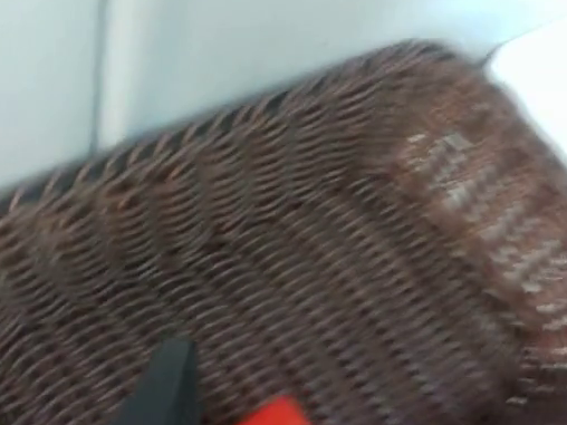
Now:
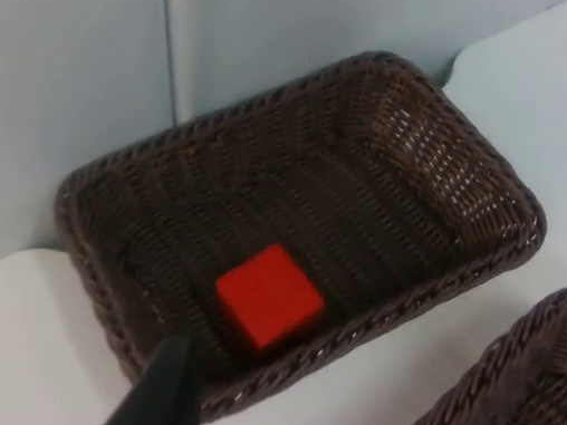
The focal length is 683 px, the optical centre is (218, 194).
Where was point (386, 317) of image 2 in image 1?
out of view
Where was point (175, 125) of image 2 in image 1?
[93, 149]
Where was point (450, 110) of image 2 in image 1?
[541, 147]
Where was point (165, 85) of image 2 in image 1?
[85, 77]
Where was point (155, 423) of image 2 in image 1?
on the gripper
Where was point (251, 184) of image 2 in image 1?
[213, 249]
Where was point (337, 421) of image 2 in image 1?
out of view
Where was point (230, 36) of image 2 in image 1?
out of view
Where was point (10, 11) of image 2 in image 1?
out of view
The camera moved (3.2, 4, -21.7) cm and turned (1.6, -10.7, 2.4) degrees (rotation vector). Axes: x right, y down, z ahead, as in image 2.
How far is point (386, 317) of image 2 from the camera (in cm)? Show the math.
In image 1: out of view, so can't triangulate
Depth ≈ 41.2 cm
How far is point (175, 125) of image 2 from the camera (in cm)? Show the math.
In image 1: (93, 149)
Lens distortion: small
Without the rotation = (93, 149) rotated by (-1.6, 10.7, -2.4) degrees = (221, 171)
Disparity in x = 221 - 175 = 46 px
Pixels from centre = 221 - 218 = 3 px
Depth = (focal length × move right - pixels from centre × move ahead) / disparity = (683 × 3.2 - 3 × (-21.7)) / 46 = (2185.6 - (-65.1)) / 46 = 2250.7 / 46 = 48.9 cm
